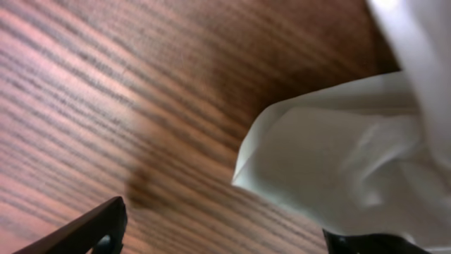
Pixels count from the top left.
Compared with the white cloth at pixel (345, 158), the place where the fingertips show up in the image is lower.
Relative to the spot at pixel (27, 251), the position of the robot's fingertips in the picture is higher.
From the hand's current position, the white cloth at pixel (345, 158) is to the right.
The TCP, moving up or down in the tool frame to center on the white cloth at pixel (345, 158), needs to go 2.9 cm up.
